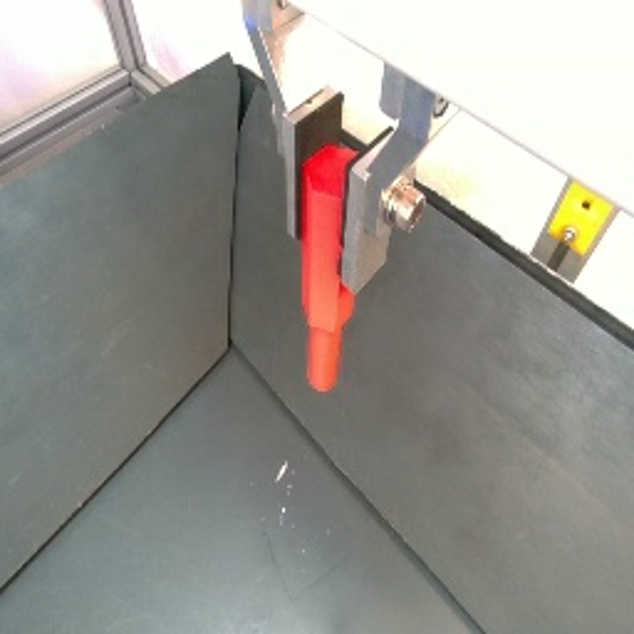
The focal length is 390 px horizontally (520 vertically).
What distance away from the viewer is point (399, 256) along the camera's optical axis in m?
0.341

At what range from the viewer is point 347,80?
1.443 feet

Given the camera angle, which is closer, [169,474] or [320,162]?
[320,162]

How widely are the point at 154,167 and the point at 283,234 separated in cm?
13.7

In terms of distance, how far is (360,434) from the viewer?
1.187 feet

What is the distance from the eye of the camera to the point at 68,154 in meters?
0.342

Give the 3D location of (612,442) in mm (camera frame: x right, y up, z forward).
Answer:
(212, -64, 269)

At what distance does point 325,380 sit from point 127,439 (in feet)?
0.889

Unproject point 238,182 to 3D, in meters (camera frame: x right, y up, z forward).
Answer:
(-0.079, 0.115, 0.433)

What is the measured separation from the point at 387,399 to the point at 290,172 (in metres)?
0.251

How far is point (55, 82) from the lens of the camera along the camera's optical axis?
0.710m

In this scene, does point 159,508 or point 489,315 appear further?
point 159,508

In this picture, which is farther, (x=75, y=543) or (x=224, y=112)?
(x=224, y=112)

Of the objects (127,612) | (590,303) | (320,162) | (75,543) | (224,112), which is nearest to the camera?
(320,162)

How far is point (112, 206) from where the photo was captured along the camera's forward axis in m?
0.363

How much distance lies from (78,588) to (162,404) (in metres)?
0.135

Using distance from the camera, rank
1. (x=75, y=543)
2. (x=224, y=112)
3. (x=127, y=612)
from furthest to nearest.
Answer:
(x=224, y=112) > (x=75, y=543) > (x=127, y=612)

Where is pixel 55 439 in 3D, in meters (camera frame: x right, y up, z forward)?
(-0.226, -0.080, 0.342)

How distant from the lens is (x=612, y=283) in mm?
315

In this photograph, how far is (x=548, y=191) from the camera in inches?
13.08

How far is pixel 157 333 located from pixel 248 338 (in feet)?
0.309

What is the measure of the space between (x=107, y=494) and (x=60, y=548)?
4.8 centimetres

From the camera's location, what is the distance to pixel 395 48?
8.1 cm
